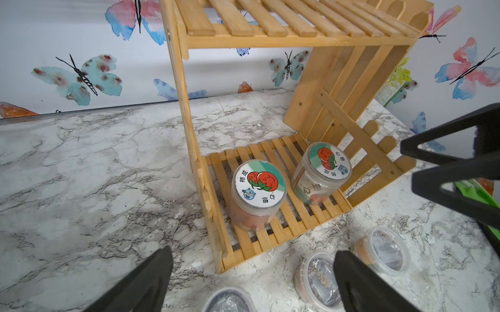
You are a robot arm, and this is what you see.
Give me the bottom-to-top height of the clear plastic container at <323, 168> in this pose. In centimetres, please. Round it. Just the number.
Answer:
11
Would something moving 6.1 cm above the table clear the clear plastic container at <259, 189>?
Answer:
Nope
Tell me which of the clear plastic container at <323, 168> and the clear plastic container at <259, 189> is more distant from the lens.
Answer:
clear plastic container at <323, 168>
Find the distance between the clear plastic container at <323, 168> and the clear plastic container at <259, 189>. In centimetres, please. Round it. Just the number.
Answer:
12
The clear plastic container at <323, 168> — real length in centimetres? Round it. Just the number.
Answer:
11
